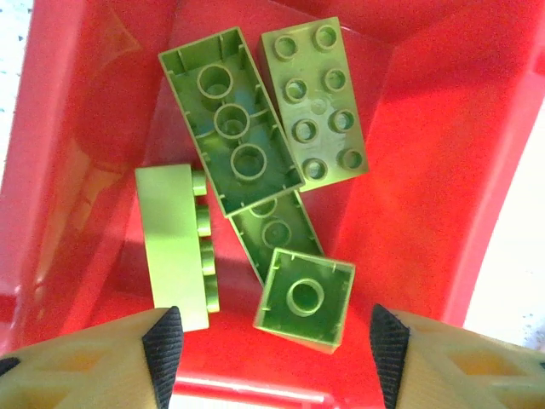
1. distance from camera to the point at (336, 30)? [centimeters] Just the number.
12.7
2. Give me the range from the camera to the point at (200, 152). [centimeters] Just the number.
11.7
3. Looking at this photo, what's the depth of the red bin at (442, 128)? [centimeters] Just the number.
11.4
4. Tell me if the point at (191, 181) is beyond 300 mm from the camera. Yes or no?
No
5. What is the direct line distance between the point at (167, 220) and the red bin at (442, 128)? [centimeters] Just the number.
10.2
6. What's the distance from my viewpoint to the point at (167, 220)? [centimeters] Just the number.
11.9
